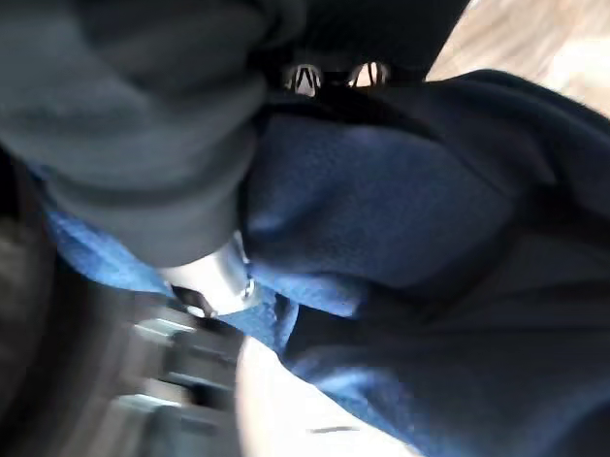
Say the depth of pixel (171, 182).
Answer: Approximately 2.1 inches.
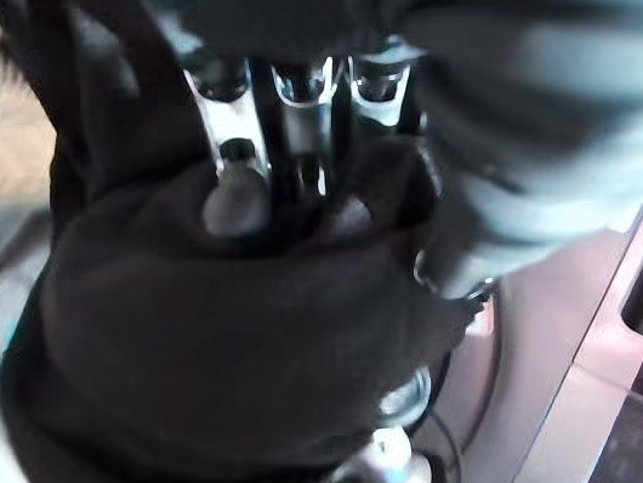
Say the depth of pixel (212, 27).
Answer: Approximately 2.9 inches.
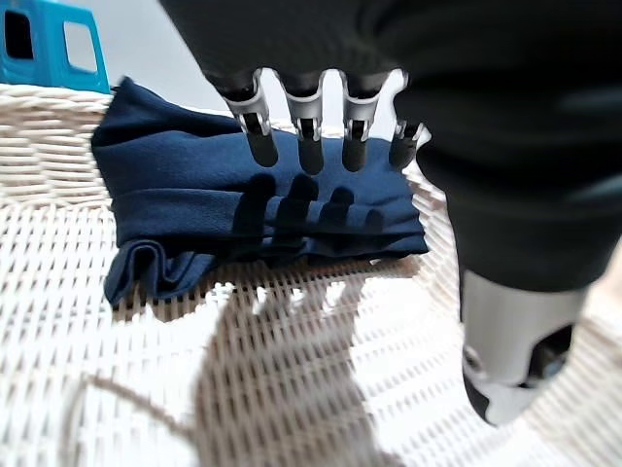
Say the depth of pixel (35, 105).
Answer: Approximately 6.4 inches.
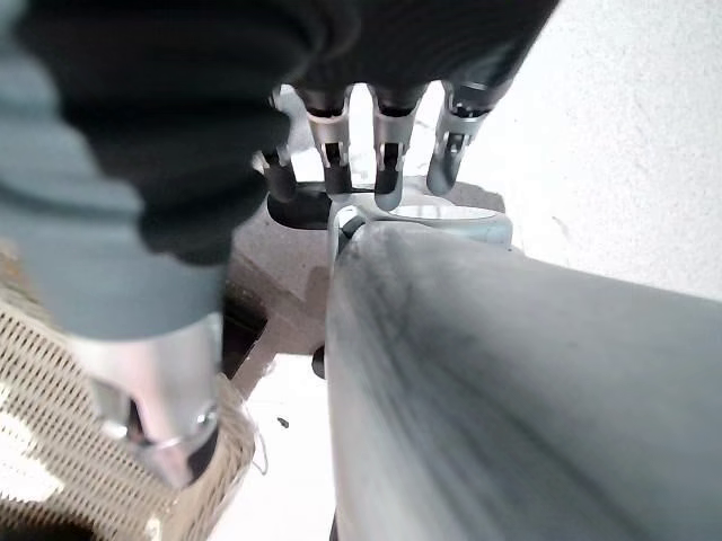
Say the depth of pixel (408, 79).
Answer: Approximately 3.1 inches.
